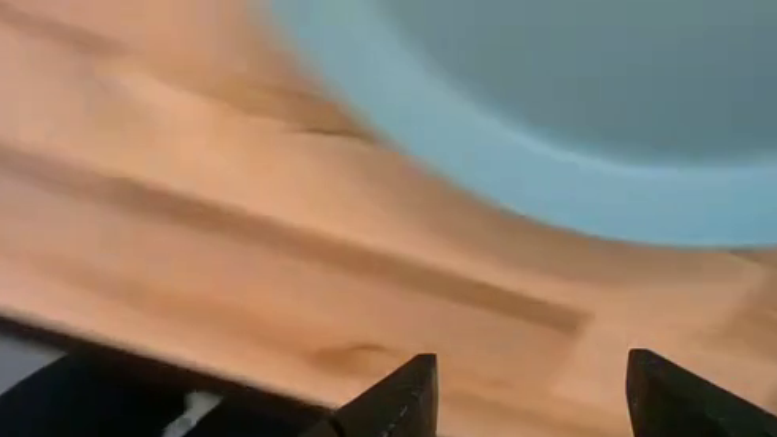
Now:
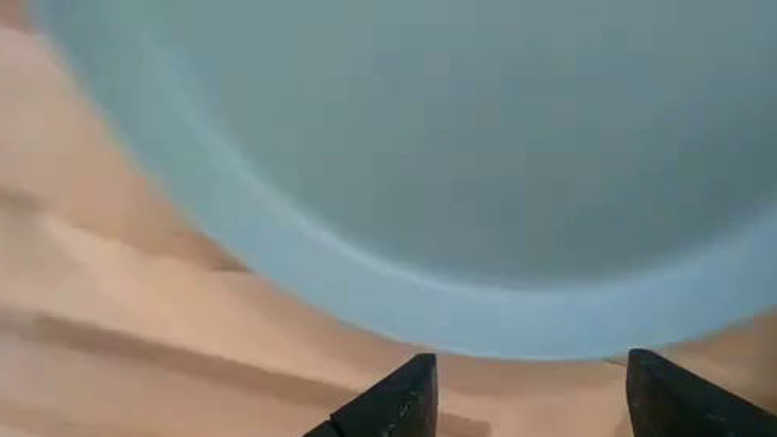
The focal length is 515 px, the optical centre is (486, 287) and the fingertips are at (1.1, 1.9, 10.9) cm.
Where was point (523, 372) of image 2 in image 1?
[630, 261]
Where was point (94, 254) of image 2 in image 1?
[180, 111]
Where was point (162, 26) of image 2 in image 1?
out of view
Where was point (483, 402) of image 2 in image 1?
[583, 289]
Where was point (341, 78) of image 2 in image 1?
out of view
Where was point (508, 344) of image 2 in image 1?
[619, 229]
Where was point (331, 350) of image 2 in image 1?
[432, 225]
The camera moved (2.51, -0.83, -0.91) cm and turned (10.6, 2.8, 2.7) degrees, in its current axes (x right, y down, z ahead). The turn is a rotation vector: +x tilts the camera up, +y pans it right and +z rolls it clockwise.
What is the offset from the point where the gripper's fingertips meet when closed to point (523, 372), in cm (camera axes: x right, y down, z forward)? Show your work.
In image 1: (630, 261)
Lens distortion: small
Without the rotation = (630, 261) rotated by (-10.6, -2.8, -2.7) degrees = (605, 350)
Parallax in x = 605 − 523 = 82 px
Pixels from centre = 605 − 486 = 119 px
Depth = (focal length × move right − pixels from centre × move ahead) ÷ parallax = (515 × 2.51 − 119 × (-0.91)) ÷ 82 = (1292.65 − (-108.29)) ÷ 82 = 1400.94 ÷ 82 = 17.1 cm
Right of the camera = (x − centre x) × depth ÷ focal length = (523 − 486) × 17.1 ÷ 515 = 1.2 cm
Down from the camera = (y − centre y) × depth ÷ focal length = (372 − 287) × 17.1 ÷ 515 = 2.8 cm
Offset = (right, down, depth) − fingertips = (1.2, 2.8, 17.1) − (1.1, 1.9, 10.9) = (0.1, 0.9, 6.2) cm
Would the fingertips close on that exact spot? no
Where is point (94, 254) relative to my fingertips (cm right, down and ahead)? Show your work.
In image 1: (180, 111)
Lens distortion: small
Without the rotation = (180, 111) rotated by (-10.6, -2.8, -2.7) degrees = (153, 223)
Parallax in x = 153 − 94 = 59 px
Pixels from centre = 153 − 486 = -333 px
Depth = (focal length × move right − pixels from centre × move ahead) ÷ parallax = (515 × 2.51 − (-333) × (-0.91)) ÷ 59 = (1292.65 − 303.03) ÷ 59 = 989.62 ÷ 59 = 16.8 cm
Right of the camera ≈ -13.0 cm
Down from the camera ≈ -1.1 cm
Offset = (right, down, depth) − fingertips = (-13.0, -1.1, 16.8) − (1.1, 1.9, 10.9) = (-14.1, -3.0, 5.9) cm
Would the fingertips close on that exact spot? no
